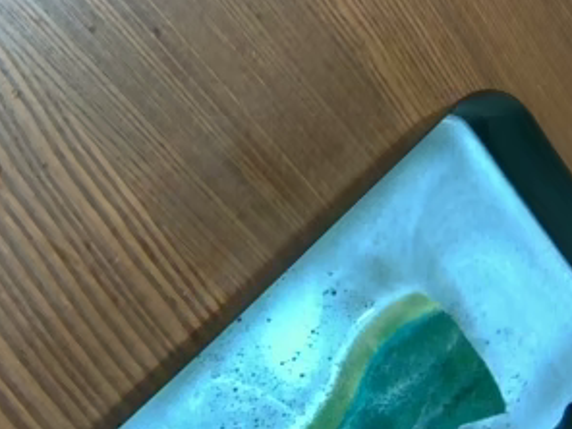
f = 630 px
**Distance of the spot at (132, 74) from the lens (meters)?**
approximately 0.265 meters

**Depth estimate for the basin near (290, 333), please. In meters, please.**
approximately 0.289 meters

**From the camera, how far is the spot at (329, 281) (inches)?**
approximately 11.6 inches

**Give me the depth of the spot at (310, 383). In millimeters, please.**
approximately 292 millimeters

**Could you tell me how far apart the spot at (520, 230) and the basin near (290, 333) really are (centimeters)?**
approximately 12.9 centimeters

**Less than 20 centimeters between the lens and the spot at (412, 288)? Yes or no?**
no

